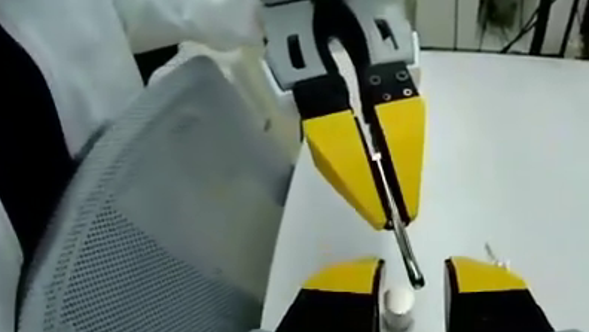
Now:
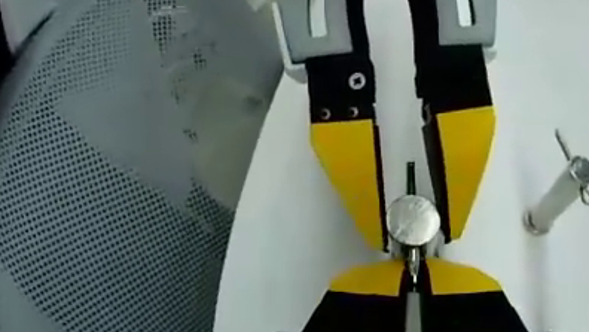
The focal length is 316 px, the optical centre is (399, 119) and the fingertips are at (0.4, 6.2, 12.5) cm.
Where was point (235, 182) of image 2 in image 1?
[262, 271]
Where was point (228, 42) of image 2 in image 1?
[246, 150]
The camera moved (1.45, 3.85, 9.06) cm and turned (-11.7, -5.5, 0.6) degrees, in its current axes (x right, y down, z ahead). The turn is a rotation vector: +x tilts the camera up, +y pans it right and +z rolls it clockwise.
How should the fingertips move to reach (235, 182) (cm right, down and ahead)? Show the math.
Same point in image 1: (262, 271)
Lens distortion: too large to triangulate
Depth by eye ≈ 23.4 cm
Right of the camera ≈ -13.6 cm
Down from the camera ≈ 5.2 cm
Offset = (right, down, depth) - fingertips = (-13.6, 5.2, 23.4) - (0.4, 6.2, 12.5) = (-14.0, -1.0, 10.9) cm
Between the fingers? no
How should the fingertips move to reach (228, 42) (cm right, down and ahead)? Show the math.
Same point in image 1: (246, 150)
Lens distortion: too large to triangulate
Depth by eye ≈ 23.0 cm
Right of the camera ≈ -14.3 cm
Down from the camera ≈ -6.5 cm
Offset = (right, down, depth) - fingertips = (-14.3, -6.5, 23.0) - (0.4, 6.2, 12.5) = (-14.7, -12.7, 10.5) cm
Between the fingers? no
